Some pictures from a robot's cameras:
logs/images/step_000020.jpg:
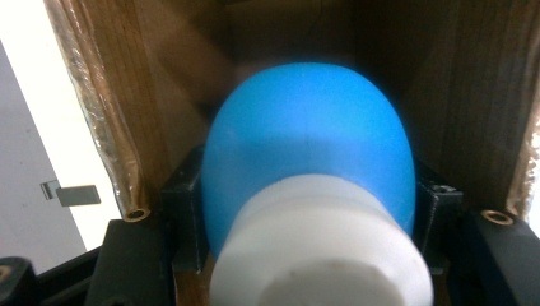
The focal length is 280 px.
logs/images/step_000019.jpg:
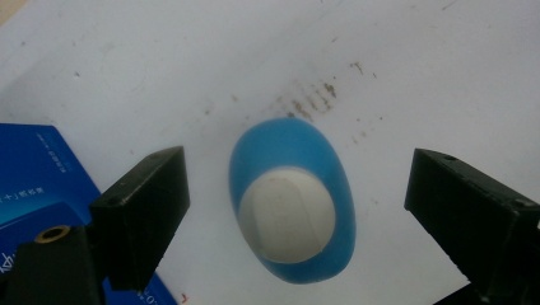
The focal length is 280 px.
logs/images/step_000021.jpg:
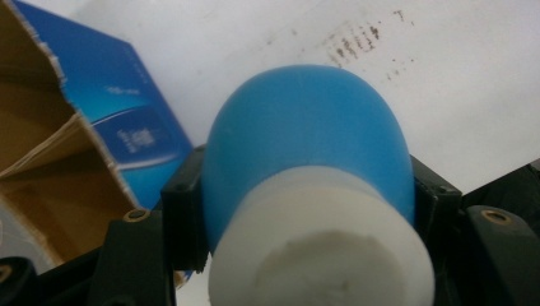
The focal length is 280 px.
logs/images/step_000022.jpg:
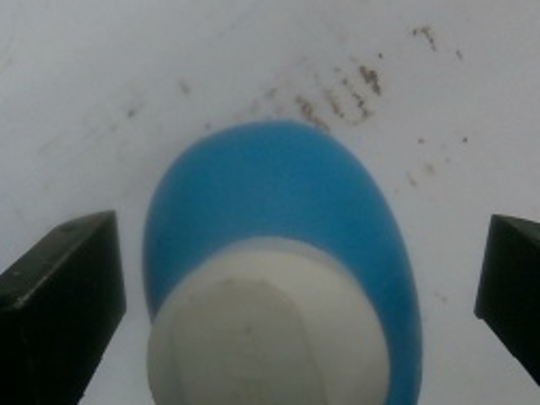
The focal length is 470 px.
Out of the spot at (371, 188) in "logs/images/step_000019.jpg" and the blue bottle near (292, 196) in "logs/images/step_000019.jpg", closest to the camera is the blue bottle near (292, 196) in "logs/images/step_000019.jpg".
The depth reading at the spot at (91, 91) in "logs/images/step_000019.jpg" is 29.4 cm.
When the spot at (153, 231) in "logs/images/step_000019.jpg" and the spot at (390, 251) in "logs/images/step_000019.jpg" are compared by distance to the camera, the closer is the spot at (153, 231) in "logs/images/step_000019.jpg".
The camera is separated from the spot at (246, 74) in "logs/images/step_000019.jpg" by 27.5 cm.
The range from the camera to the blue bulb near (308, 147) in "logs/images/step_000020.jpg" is 6.8 cm.
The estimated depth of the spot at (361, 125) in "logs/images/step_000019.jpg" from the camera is 26.9 cm.
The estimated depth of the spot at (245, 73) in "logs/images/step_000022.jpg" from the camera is 24.1 cm.
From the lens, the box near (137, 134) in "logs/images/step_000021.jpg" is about 25.3 cm away.
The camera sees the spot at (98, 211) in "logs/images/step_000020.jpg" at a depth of 29.1 cm.
